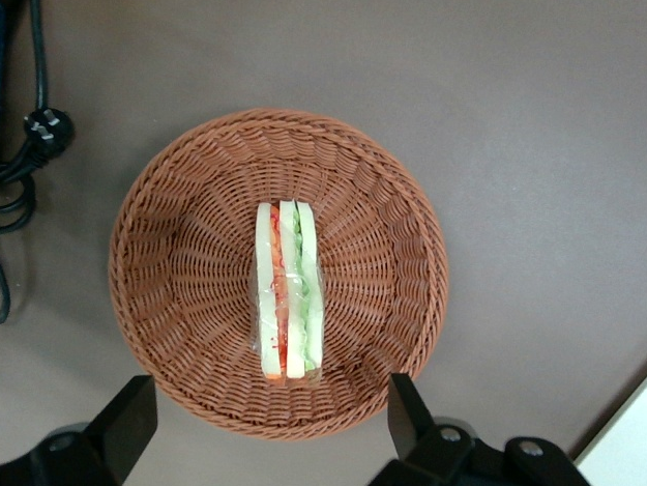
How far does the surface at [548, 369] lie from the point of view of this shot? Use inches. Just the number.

15.8

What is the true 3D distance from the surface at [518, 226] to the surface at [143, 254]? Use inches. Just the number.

13.7

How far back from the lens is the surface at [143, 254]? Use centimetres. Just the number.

36.1

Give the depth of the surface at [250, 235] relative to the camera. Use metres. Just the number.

0.376

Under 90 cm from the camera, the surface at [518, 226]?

Yes.

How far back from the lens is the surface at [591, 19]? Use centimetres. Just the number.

34.4

